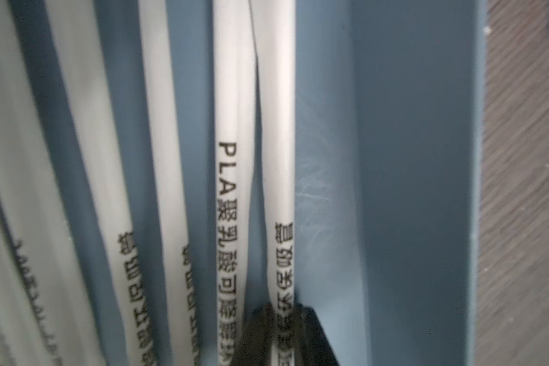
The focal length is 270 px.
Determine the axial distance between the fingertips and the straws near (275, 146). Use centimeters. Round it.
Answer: 1 centimeter
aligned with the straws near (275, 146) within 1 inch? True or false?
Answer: false
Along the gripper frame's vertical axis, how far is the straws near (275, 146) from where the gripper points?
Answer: 2.3 inches up
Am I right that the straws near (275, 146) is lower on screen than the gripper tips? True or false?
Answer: false
